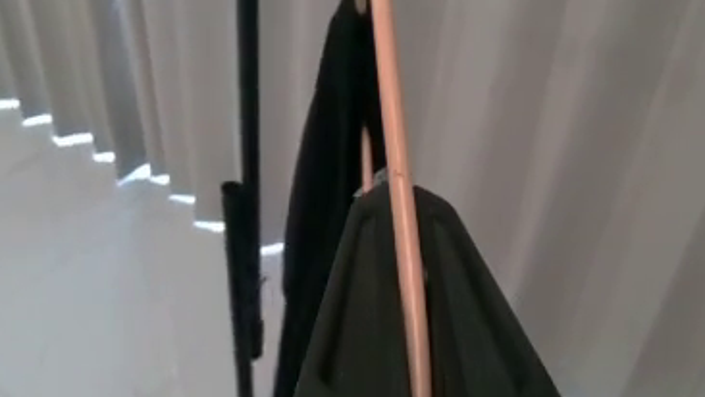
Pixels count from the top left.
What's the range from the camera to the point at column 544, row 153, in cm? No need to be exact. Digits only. 118
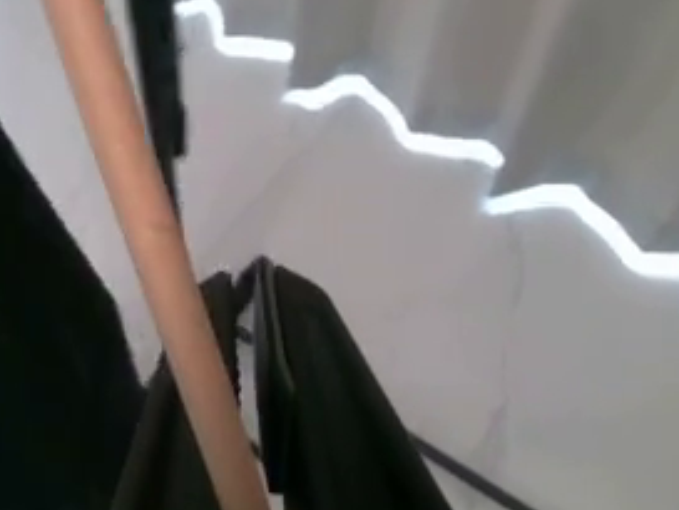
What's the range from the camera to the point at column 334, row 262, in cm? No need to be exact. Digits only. 134
